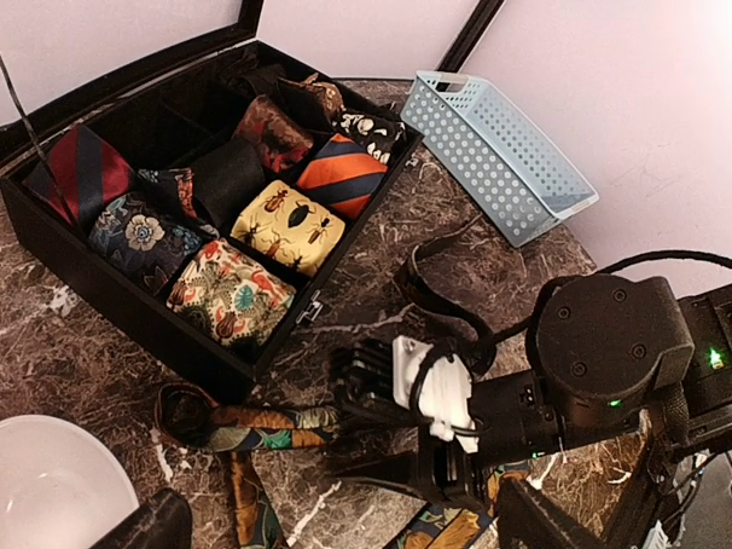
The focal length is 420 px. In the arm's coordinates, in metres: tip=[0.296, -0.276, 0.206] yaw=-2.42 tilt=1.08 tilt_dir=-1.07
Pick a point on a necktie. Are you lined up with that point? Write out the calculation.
Necktie: at (341, 178)
Going straight down, the gripper lands at: (235, 530)
Gap right in the image ≈ 0.049 m
Gap up in the image ≈ 0.277 m
Image right, in the arm's axes = (cos(yaw), sin(yaw)) = (cos(-2.42), sin(-2.42)) = (-0.751, -0.661)
Image up, in the arm's axes = (-sin(yaw), cos(yaw)) = (0.661, -0.751)
Move = gap right · image right + gap up · image up = 0.049 · (-0.751, -0.661) + 0.277 · (0.661, -0.751) = (0.146, -0.240) m
Goal = tip + move = (0.296, -0.276) + (0.146, -0.240) = (0.442, -0.516) m
Distance to move = √(0.146² + (-0.240)²) = 0.281 m
Lined up (within 0.02 m)? 0.281 ≥ 0.02, so no
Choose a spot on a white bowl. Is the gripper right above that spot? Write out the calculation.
White bowl: at (44, 490)
Going straight down, the gripper lands at: (235, 530)
Gap right in the image ≈ -0.128 m
Gap up in the image ≈ 0.003 m
Image right, in the arm's axes = (cos(yaw), sin(yaw)) = (cos(-2.42), sin(-2.42)) = (-0.751, -0.661)
Image up, in the arm's axes = (-sin(yaw), cos(yaw)) = (0.661, -0.751)
Move = gap right · image right + gap up · image up = -0.128 · (-0.751, -0.661) + 0.003 · (0.661, -0.751) = (0.098, 0.082) m
Goal = tip + move = (0.296, -0.276) + (0.098, 0.082) = (0.394, -0.194) m
Distance to move = √(0.098² + 0.082²) = 0.128 m
Lined up (within 0.02 m)? 0.128 ≥ 0.02, so no
